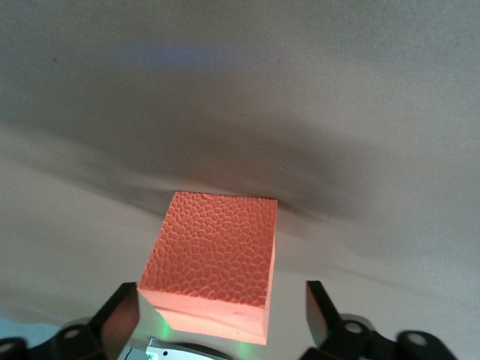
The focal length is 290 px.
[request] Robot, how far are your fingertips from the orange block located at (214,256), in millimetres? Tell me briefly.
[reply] From the fingertips, the distance to the orange block located at (214,256) comes to 36mm.
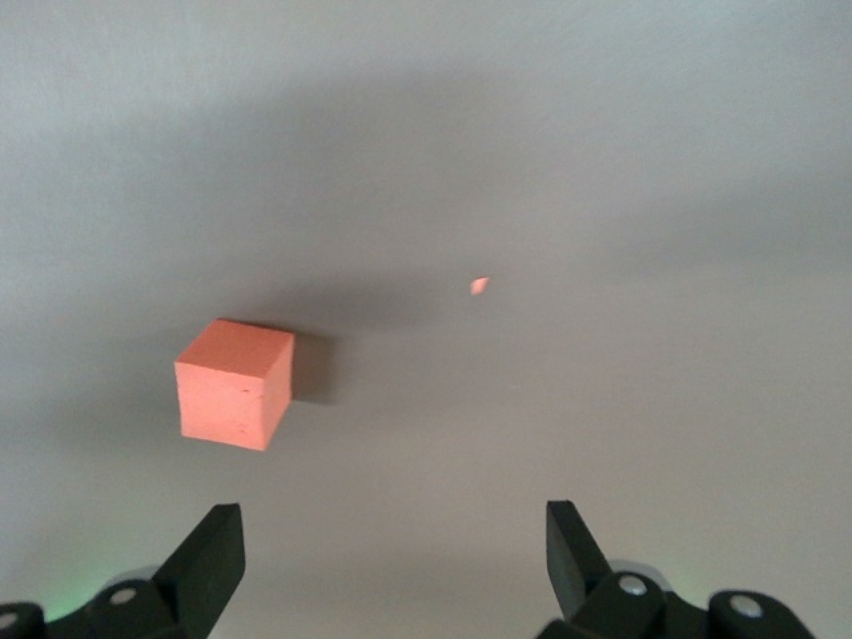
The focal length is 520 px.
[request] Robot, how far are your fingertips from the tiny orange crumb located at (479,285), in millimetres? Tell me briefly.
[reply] From the fingertips, the distance to the tiny orange crumb located at (479,285) comes to 201mm.
